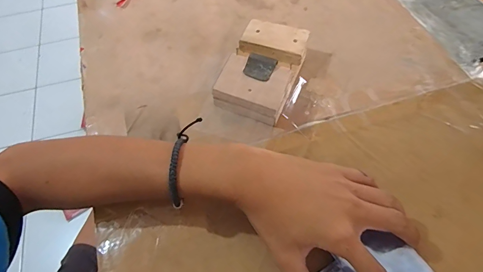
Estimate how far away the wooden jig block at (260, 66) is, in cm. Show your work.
Opposite edges: (281, 24), (240, 115)
True span ~ 12.0 cm
Apparent span = sqrt((281 - 240)**2 + (115 - 24)**2) = 100 px
Focal length ~ 320 px
Depth = focal length * true span / apparent span = 320 * 12.0 / 100 = 38.4 cm
